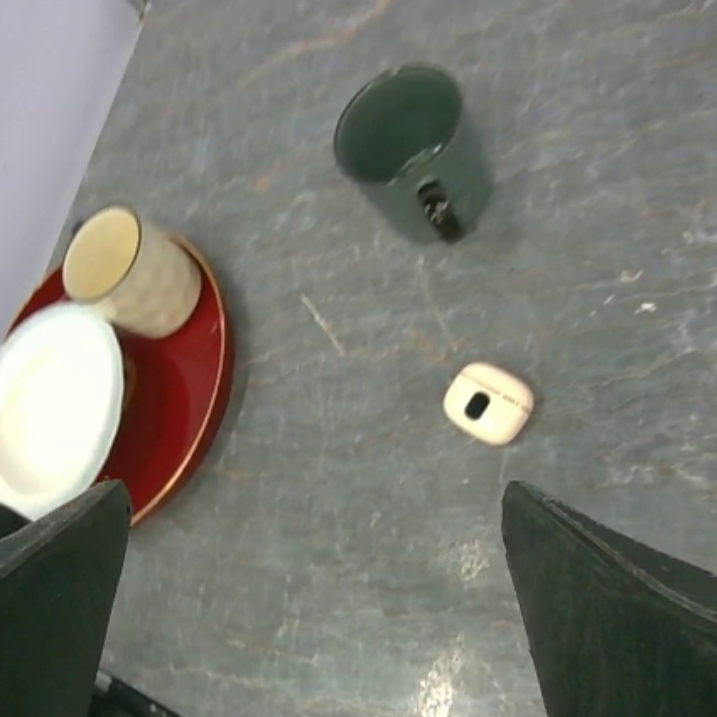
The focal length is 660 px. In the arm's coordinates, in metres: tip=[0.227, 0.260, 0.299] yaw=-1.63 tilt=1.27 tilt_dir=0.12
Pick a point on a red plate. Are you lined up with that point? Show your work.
Red plate: at (188, 393)
Spot straight below the gripper: (557, 591)
Error right in the picture ~ -0.280 m
Error up in the picture ~ 0.175 m
Picture right, in the arm's axes = (cos(yaw), sin(yaw)) = (cos(-1.63), sin(-1.63)) = (-0.059, -0.998)
Picture up, in the arm's axes = (-sin(yaw), cos(yaw)) = (0.998, -0.059)
Move = error right * picture right + error up * picture up = -0.280 * (-0.059, -0.998) + 0.175 * (0.998, -0.059) = (0.191, 0.269) m
Target = tip + move = (0.227, 0.260) + (0.191, 0.269) = (0.418, 0.529) m
Distance to move = sqrt(0.191**2 + 0.269**2) = 0.330 m
Lined up (within 0.02 m)? 0.330 >= 0.02, so no
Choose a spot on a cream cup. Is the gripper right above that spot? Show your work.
Cream cup: at (132, 272)
Spot straight below the gripper: (557, 591)
Error right in the picture ~ -0.270 m
Error up in the picture ~ 0.245 m
Picture right, in the arm's axes = (cos(yaw), sin(yaw)) = (cos(-1.63), sin(-1.63)) = (-0.059, -0.998)
Picture up, in the arm's axes = (-sin(yaw), cos(yaw)) = (0.998, -0.059)
Move = error right * picture right + error up * picture up = -0.270 * (-0.059, -0.998) + 0.245 * (0.998, -0.059) = (0.260, 0.255) m
Target = tip + move = (0.227, 0.260) + (0.260, 0.255) = (0.487, 0.515) m
Distance to move = sqrt(0.260**2 + 0.255**2) = 0.364 m
Lined up (within 0.02 m)? 0.364 >= 0.02, so no
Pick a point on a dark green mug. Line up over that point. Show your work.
Dark green mug: at (410, 142)
Spot straight below the gripper: (557, 591)
Error right in the picture ~ -0.055 m
Error up in the picture ~ 0.315 m
Picture right, in the arm's axes = (cos(yaw), sin(yaw)) = (cos(-1.63), sin(-1.63)) = (-0.059, -0.998)
Picture up, in the arm's axes = (-sin(yaw), cos(yaw)) = (0.998, -0.059)
Move = error right * picture right + error up * picture up = -0.055 * (-0.059, -0.998) + 0.315 * (0.998, -0.059) = (0.318, 0.036) m
Target = tip + move = (0.227, 0.260) + (0.318, 0.036) = (0.545, 0.296) m
Distance to move = sqrt(0.318**2 + 0.036**2) = 0.320 m
Lined up before moving (within 0.02 m)? 0.320 >= 0.02, so no
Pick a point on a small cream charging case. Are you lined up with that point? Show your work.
Small cream charging case: at (490, 404)
Spot straight below the gripper: (557, 591)
Error right in the picture ~ -0.022 m
Error up in the picture ~ 0.112 m
Picture right, in the arm's axes = (cos(yaw), sin(yaw)) = (cos(-1.63), sin(-1.63)) = (-0.059, -0.998)
Picture up, in the arm's axes = (-sin(yaw), cos(yaw)) = (0.998, -0.059)
Move = error right * picture right + error up * picture up = -0.022 * (-0.059, -0.998) + 0.112 * (0.998, -0.059) = (0.113, 0.015) m
Target = tip + move = (0.227, 0.260) + (0.113, 0.015) = (0.340, 0.275) m
Distance to move = sqrt(0.113**2 + 0.015**2) = 0.114 m
Lined up (within 0.02 m)? 0.114 >= 0.02, so no
